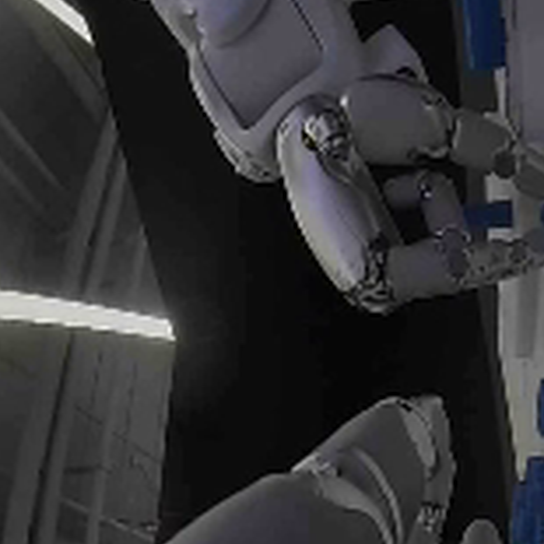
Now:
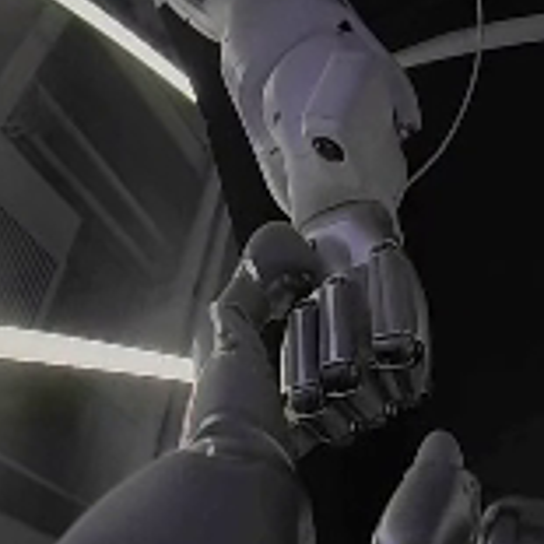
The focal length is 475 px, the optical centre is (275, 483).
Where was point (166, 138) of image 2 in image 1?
[62, 82]
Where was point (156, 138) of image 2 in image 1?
[51, 82]
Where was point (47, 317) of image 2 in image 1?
out of view
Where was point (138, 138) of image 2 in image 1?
[32, 83]
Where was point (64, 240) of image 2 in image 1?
out of view
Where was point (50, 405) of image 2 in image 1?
out of view
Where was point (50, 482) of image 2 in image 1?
out of view
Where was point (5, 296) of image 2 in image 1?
out of view
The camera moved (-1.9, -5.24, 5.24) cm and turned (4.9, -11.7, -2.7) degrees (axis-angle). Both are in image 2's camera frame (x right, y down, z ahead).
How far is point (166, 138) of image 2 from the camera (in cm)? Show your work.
Same point in image 1: (62, 82)
Lens distortion: too large to triangulate
Depth ≈ 297.4 cm
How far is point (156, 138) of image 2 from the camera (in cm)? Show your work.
Same point in image 1: (51, 82)
Lens distortion: too large to triangulate
Depth ≈ 290.6 cm
